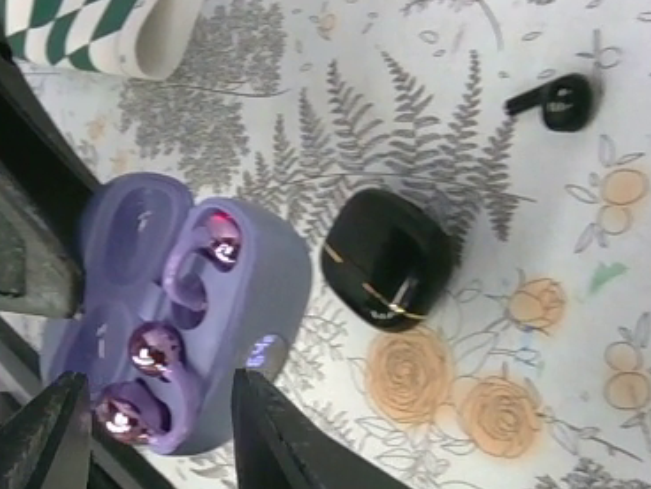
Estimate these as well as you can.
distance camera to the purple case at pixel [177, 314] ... 17 centimeters
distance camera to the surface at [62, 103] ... 54 centimeters
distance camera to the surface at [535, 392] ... 26 centimeters
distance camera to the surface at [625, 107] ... 26 centimeters
